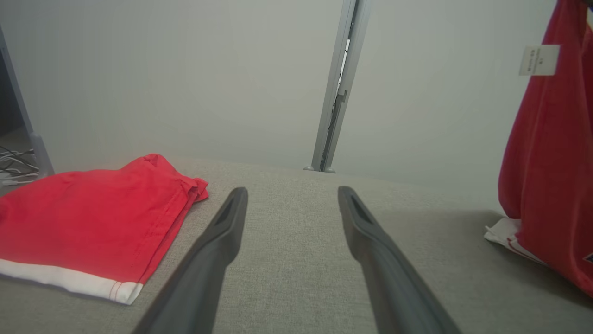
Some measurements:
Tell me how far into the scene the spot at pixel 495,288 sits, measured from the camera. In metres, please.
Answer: approx. 0.246 metres
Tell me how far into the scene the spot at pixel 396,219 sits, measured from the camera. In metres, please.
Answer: approx. 0.343 metres
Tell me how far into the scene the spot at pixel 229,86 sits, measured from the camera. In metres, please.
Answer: approx. 0.668 metres
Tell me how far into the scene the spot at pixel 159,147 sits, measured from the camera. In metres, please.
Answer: approx. 0.746 metres
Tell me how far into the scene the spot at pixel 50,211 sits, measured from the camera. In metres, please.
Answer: approx. 0.221 metres
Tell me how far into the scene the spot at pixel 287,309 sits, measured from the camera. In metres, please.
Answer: approx. 0.200 metres
